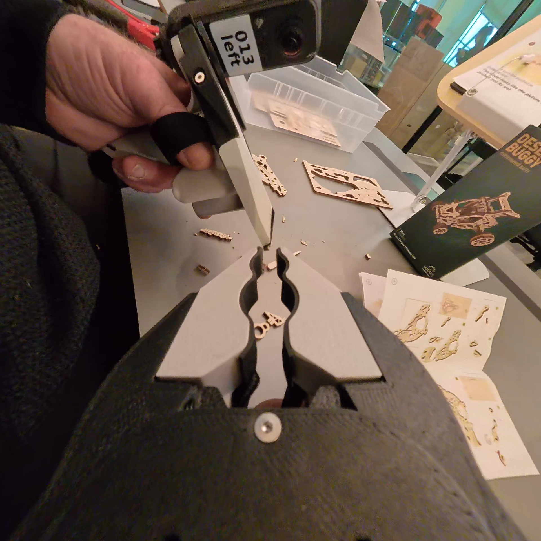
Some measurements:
Operator: Is the grey table at [336, 234] nearer to the point the photo was taken from than the open instruction booklet at [439, 351]?
A: Yes
B: No
Robot: B
Operator: Does the spot at [106, 294] fall at a range of less than 10 inches from the camera?
A: No
B: Yes
Robot: B
Operator: For this image, determine the depth of the spot at [357, 44].
A: 26 inches
B: 8 inches
C: 14 inches
D: 47 inches
Robot: A
Operator: Range to the spot at [474, 22]?
A: 70 inches
B: 137 inches
Robot: B
Operator: What's the distance to the punched-out wooden sheet at [348, 184] from the camera position?
A: 17 inches
B: 34 inches
C: 24 inches
Robot: A
Operator: Estimate how far from the lens the dark model box at [468, 222] is.
A: 11 inches
B: 6 inches
C: 3 inches
Robot: A
Operator: I'd like the distance from the camera to the spot at [424, 73].
A: 186 inches
B: 100 inches
Robot: B
